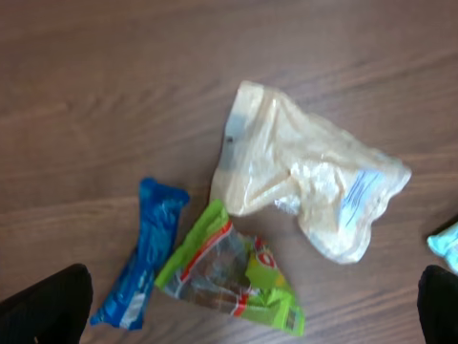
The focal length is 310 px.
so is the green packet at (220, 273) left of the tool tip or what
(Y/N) Y
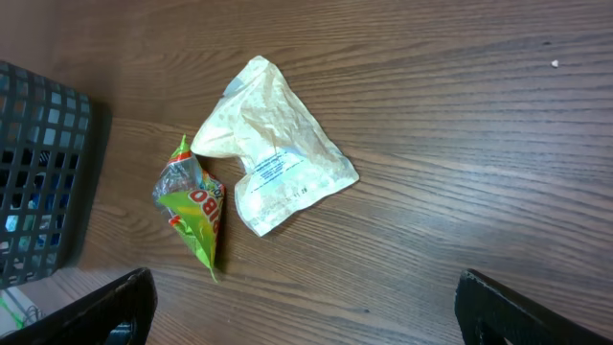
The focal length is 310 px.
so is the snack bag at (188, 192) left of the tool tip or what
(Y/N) Y
